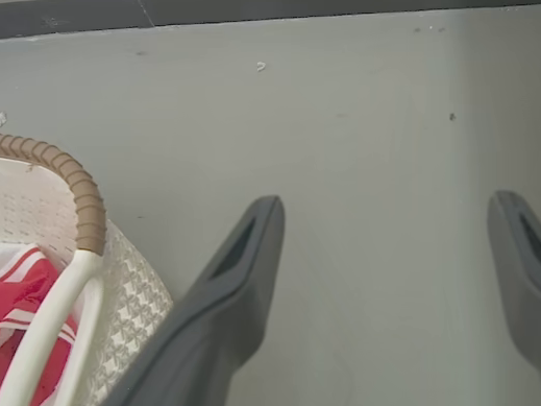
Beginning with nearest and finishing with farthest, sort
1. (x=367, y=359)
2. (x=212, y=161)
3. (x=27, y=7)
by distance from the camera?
1. (x=367, y=359)
2. (x=212, y=161)
3. (x=27, y=7)

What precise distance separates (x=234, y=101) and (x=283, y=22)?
4.06 inches

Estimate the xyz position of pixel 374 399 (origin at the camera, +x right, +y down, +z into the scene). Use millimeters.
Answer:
(68, 127, 332)

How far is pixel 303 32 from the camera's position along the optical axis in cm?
50.1

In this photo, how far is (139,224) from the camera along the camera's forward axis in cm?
44.1

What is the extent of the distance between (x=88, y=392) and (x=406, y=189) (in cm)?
26.1

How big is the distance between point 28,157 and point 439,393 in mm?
275

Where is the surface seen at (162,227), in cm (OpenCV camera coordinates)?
(-8.4, 1.9, 43.5)

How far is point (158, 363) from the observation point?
0.076m

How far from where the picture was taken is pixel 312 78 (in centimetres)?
47.1

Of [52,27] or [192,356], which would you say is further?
[52,27]

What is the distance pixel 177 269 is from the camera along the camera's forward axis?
41.3 centimetres

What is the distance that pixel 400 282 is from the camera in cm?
36.3

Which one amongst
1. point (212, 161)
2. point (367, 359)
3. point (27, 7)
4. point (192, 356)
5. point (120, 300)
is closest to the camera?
point (192, 356)

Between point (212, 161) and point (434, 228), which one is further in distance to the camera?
point (212, 161)

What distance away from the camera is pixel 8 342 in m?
0.365

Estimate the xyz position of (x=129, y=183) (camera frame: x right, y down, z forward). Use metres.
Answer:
(-0.116, -0.017, 0.464)

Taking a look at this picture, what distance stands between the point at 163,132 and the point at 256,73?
0.100m

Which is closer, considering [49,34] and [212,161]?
[212,161]

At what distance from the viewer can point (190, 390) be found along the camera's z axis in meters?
0.072

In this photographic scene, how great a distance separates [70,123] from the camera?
20.22 inches

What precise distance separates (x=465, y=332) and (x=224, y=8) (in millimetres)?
374

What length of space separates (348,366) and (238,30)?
0.341 meters
